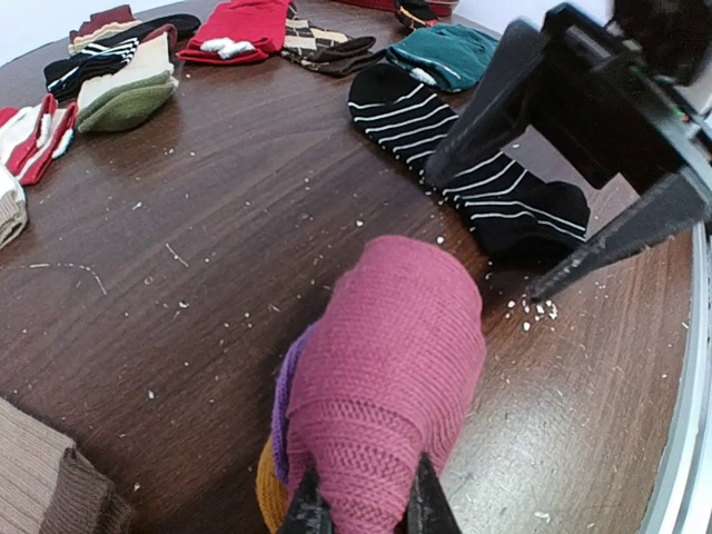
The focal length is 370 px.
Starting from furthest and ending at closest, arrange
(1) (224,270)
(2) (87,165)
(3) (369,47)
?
1. (3) (369,47)
2. (2) (87,165)
3. (1) (224,270)

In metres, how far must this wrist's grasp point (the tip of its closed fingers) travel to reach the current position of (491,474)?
0.058

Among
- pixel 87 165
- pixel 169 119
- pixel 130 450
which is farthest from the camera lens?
pixel 169 119

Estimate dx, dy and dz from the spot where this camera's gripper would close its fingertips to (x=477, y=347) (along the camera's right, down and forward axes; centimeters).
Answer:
(3.2, -3.2, 1.2)

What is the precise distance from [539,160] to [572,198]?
6.3 cm

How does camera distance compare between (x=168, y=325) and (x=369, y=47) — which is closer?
(x=168, y=325)

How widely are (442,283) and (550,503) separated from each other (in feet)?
0.332

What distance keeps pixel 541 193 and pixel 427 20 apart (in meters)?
0.337

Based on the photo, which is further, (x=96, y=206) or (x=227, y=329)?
(x=96, y=206)

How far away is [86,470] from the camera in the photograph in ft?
0.268

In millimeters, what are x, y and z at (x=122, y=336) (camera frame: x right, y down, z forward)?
(-97, 23, 127)

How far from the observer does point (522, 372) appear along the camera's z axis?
0.491ft

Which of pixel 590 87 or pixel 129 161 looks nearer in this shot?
pixel 590 87

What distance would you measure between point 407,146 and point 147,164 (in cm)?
15.8

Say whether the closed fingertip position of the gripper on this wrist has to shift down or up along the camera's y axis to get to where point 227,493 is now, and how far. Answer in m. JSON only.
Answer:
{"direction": "down", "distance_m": 0.019}

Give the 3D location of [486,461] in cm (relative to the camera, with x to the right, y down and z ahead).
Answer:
(4.5, 6.9, 12.5)

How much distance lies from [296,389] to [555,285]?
0.096 meters

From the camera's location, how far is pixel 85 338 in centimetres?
12.2

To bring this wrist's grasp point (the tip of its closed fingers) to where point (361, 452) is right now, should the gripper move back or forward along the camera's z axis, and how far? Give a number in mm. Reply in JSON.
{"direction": "back", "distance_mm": 22}

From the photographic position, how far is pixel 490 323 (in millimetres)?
162

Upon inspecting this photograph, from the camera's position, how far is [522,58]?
123mm

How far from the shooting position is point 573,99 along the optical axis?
135mm

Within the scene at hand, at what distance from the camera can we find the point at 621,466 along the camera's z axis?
0.420ft

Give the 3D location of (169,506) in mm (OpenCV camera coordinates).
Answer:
(-65, 76, 96)

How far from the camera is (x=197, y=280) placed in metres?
0.149

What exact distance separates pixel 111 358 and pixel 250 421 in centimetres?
6.2

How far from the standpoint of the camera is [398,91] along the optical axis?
25.1cm
